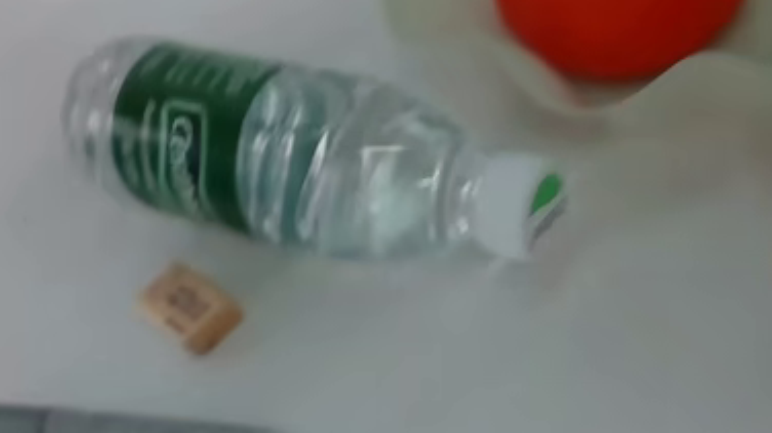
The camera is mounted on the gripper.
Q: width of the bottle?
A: That'd be about 5.6 cm.
